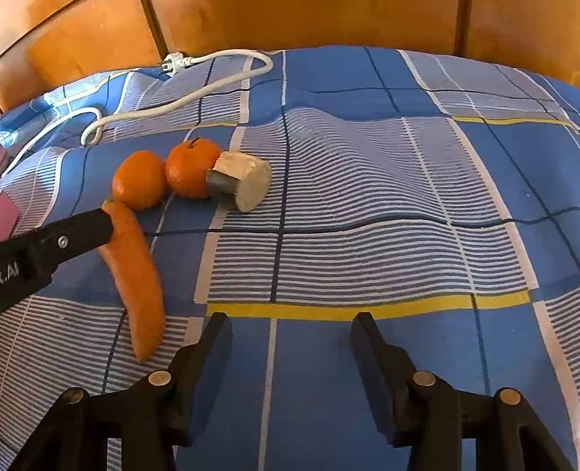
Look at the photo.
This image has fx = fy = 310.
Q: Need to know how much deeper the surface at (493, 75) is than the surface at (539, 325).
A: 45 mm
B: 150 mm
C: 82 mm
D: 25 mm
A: B
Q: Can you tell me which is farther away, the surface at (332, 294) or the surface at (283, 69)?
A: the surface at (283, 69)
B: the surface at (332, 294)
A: A
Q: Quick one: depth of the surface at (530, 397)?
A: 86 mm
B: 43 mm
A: A
